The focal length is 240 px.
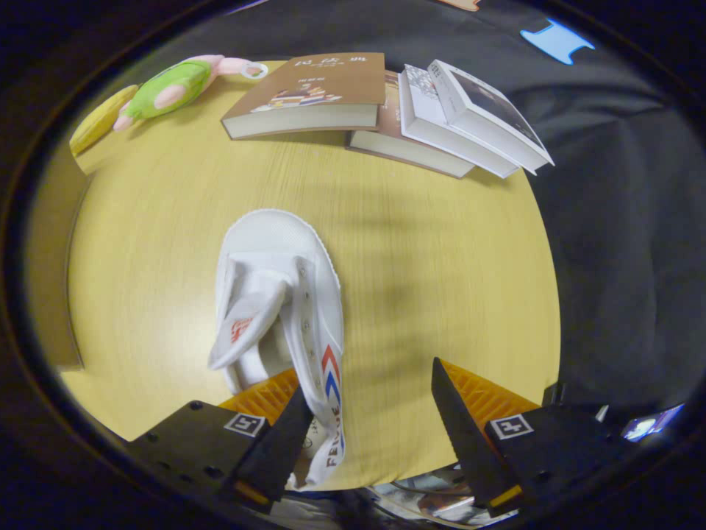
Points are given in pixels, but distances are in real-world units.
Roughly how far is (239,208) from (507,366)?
0.383 m

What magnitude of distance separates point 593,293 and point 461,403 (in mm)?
602

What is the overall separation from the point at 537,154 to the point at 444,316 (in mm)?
292

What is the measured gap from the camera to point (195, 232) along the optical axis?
0.194 metres

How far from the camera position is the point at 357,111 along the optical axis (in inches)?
7.79

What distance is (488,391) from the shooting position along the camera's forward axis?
87mm

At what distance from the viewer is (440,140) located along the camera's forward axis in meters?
0.243

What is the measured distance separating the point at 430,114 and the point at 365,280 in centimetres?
23.3

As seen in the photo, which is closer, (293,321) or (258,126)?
(293,321)

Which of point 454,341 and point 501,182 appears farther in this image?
point 501,182

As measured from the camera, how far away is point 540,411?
54mm

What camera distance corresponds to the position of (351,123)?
8.46 inches

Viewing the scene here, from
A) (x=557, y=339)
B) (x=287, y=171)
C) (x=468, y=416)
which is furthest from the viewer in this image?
(x=557, y=339)

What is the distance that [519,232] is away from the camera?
315 mm

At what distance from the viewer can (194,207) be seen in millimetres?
198

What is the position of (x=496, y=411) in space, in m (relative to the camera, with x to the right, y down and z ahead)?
(0.057, 0.071, 0.069)

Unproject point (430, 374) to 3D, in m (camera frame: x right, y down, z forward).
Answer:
(0.078, 0.132, 0.219)
